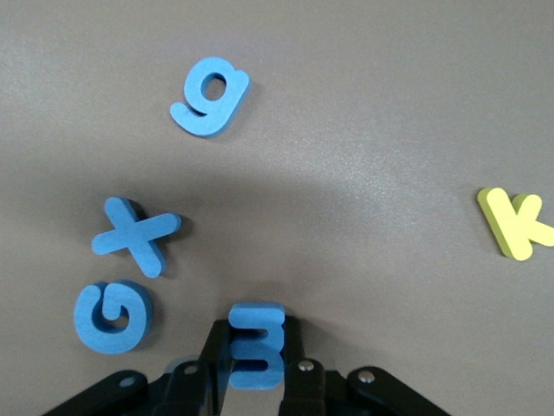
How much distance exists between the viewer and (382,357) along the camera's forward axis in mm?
155

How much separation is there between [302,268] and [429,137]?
7.9 cm

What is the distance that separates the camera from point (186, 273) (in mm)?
154

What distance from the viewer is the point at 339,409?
0.105 m

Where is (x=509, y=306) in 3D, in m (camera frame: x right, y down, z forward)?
(0.103, 0.044, 0.153)

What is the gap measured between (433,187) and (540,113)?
0.056m

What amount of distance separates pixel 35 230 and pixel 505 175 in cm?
20.6

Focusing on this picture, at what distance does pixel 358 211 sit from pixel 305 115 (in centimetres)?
4.7

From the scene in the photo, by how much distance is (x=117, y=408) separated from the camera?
99mm

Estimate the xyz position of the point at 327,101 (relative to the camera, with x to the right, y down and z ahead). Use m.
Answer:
(0.022, -0.045, 0.150)

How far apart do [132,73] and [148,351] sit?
12.1 centimetres

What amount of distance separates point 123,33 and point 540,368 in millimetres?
234

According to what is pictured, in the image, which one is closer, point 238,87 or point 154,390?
point 154,390

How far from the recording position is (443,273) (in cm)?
15.3

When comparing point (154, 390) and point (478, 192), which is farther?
point (478, 192)

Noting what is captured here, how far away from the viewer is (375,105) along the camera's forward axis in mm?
149

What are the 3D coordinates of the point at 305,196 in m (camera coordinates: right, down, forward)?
(0.012, -0.005, 0.152)

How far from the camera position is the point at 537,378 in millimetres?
154

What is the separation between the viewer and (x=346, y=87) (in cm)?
14.9

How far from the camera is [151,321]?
154 mm

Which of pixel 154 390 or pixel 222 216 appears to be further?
pixel 222 216
